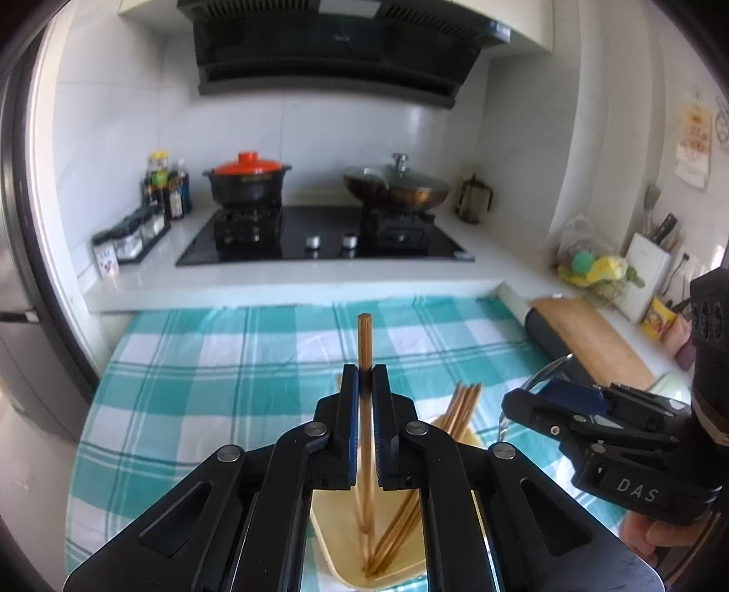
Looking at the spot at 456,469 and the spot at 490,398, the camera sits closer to the spot at 456,469.
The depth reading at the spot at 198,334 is 45.2 cm.
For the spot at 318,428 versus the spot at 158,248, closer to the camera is the spot at 318,428.
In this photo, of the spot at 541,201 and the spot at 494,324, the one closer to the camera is the spot at 494,324.
